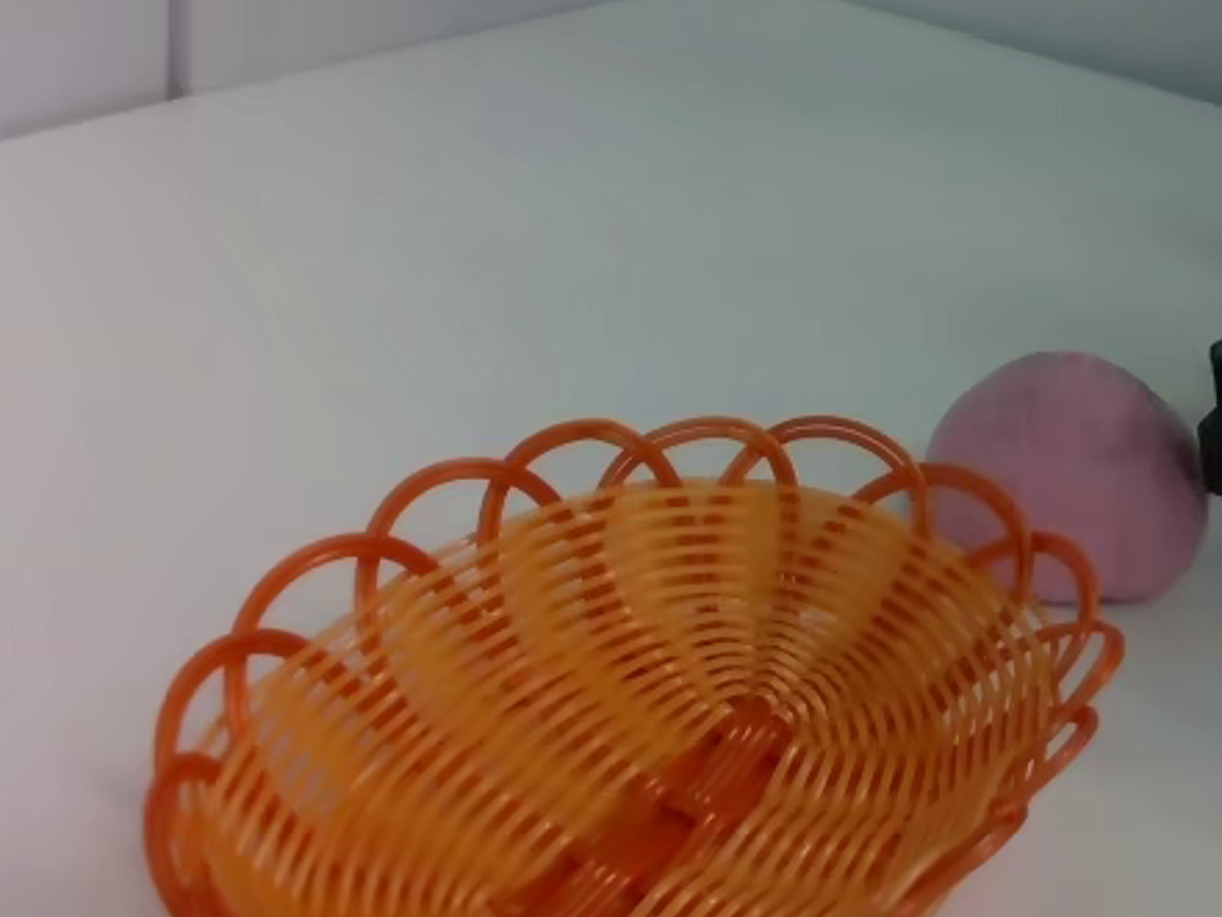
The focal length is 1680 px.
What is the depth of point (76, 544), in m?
0.33
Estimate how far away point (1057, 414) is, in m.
0.36
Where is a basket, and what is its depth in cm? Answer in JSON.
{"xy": [669, 741], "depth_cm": 29.6}
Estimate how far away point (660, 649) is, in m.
0.31
